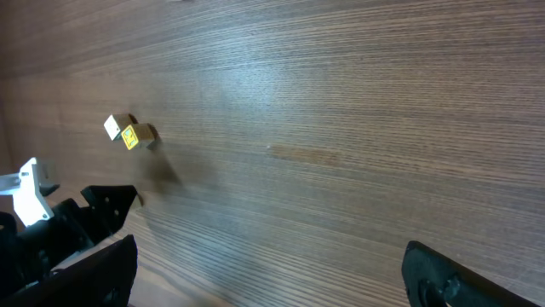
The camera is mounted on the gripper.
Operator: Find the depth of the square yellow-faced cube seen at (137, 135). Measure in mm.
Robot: 399 millimeters
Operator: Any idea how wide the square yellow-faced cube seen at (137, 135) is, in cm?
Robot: 4.1 centimeters
